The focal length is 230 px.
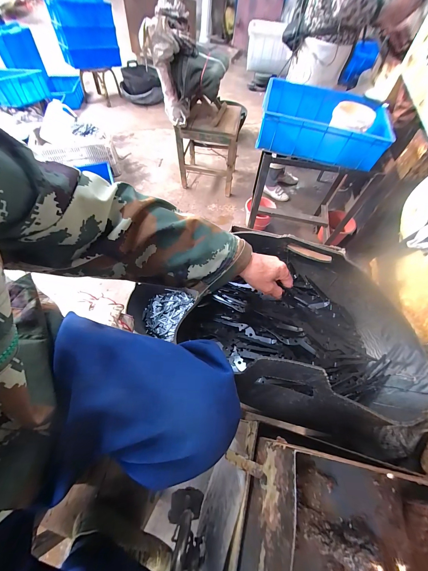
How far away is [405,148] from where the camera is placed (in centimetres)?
115.6

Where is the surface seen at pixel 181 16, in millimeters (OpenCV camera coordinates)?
(-177, -1491, 1287)

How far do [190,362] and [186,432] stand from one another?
71 millimetres

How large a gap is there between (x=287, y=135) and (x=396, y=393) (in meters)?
0.977

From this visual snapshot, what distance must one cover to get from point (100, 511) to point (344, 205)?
2159 mm

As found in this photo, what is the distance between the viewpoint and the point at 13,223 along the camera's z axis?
0.652 ft

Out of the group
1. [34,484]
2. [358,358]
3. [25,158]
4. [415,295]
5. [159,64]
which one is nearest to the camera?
[25,158]

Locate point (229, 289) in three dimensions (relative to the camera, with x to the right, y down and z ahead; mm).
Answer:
(37, 9, 530)

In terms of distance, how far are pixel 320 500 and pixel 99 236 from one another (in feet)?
1.732

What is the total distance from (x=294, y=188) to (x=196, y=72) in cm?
113.3

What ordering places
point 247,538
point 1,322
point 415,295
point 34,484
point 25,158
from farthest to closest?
point 415,295
point 247,538
point 34,484
point 25,158
point 1,322

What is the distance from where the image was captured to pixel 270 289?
0.406 metres

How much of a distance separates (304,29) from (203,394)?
1595 millimetres

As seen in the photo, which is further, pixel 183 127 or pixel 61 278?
pixel 183 127

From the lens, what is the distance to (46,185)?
20.7cm

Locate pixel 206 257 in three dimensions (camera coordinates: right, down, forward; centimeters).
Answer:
(-1.2, -4.4, 35.4)

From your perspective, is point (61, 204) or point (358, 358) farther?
point (358, 358)

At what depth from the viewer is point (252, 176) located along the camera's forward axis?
203.6 centimetres

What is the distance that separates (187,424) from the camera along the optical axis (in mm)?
213

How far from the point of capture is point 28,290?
310 millimetres

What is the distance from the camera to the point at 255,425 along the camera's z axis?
36.4 centimetres

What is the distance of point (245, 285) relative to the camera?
0.534 metres

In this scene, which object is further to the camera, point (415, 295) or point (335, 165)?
point (335, 165)
